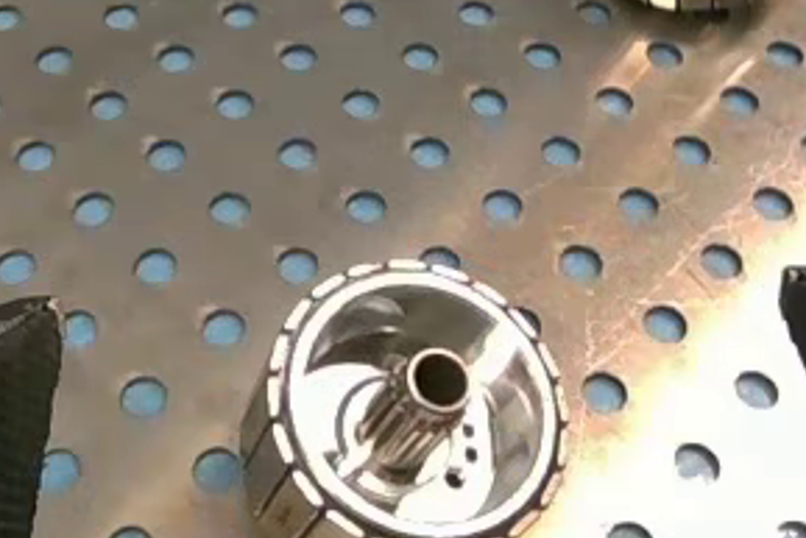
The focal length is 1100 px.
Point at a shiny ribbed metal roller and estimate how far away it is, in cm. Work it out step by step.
Location: (408, 408)
Edge pixels: (256, 517), (535, 337)
Apparent size = sqrt((535 - 256)**2 + (517 - 337)**2) = 332 px
Physical size ~ 4.2 cm
Depth = focal length * physical size / apparent size = 1100 * 4.2 / 332 = 13.9 cm
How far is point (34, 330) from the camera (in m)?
0.097
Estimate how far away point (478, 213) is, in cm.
17.5
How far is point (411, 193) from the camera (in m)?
0.177
